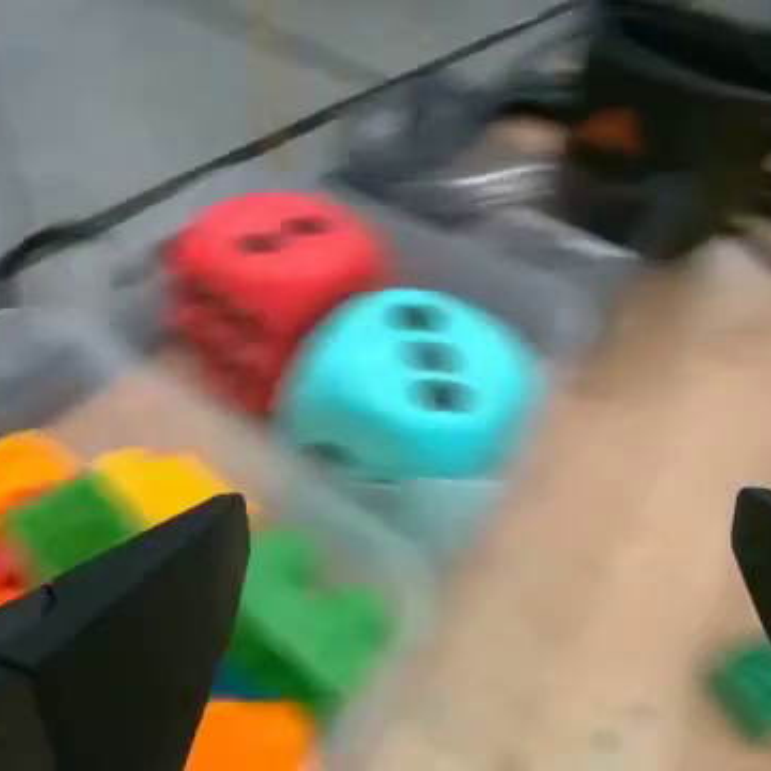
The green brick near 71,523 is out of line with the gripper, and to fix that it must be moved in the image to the right.
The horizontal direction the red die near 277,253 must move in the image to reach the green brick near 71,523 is left.
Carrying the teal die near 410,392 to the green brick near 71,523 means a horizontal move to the left in the frame.
